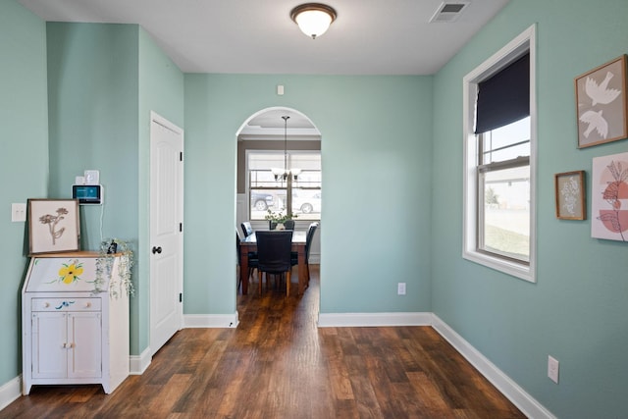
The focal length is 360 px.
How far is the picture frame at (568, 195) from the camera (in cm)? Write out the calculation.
Edge pixels: (569, 171), (571, 220)
Physical size ≈ 25.1 cm
Size in pixels = √((571 - 569)² + (220 - 171)²) = 49 px
Depth = focal length × physical size / size in pixels = 360 × 25.1 / 49 = 184.4 cm
